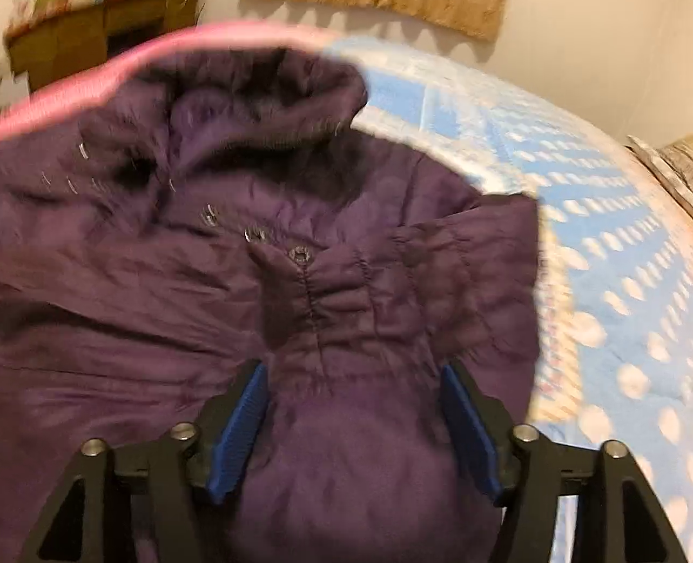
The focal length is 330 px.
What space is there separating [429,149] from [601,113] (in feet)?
6.37

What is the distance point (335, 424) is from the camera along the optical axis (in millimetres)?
105

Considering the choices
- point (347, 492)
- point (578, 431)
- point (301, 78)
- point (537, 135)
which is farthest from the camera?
point (537, 135)

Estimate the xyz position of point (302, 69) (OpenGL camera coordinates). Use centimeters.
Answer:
(-4.2, 19.7, -26.8)

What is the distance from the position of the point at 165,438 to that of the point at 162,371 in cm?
6.1

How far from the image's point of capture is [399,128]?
35.1 centimetres

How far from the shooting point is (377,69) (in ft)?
1.84

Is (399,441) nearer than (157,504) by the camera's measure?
No

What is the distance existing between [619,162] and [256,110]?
2.826 feet

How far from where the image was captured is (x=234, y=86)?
0.949ft

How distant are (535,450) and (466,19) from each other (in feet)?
6.29

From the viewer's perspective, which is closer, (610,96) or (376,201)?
(376,201)

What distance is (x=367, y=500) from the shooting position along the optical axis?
85mm

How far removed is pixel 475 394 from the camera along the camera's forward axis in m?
0.09

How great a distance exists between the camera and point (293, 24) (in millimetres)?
1500

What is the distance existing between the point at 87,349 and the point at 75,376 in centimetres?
1.5

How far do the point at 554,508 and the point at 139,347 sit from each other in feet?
0.50

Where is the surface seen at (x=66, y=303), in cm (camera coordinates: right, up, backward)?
(-14.3, -1.2, -12.7)

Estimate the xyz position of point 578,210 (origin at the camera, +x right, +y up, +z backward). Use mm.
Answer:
(271, 82, -320)

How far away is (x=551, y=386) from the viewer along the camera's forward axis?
16.8 cm

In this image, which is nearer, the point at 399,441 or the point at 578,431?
the point at 399,441

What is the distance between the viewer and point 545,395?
16.4 centimetres

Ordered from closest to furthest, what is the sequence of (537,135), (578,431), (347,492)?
(347,492) → (578,431) → (537,135)
